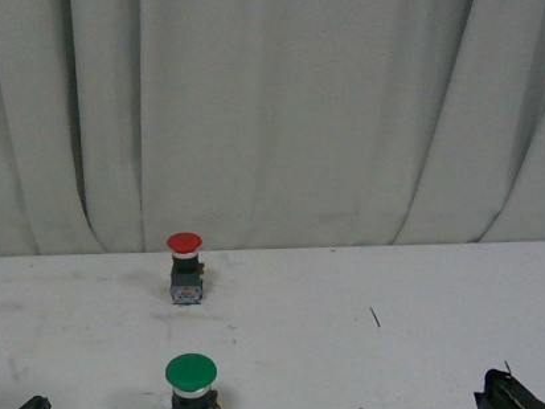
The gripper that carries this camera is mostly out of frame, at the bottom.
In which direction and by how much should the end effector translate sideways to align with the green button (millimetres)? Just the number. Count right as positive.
-19
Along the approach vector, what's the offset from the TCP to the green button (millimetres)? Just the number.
231
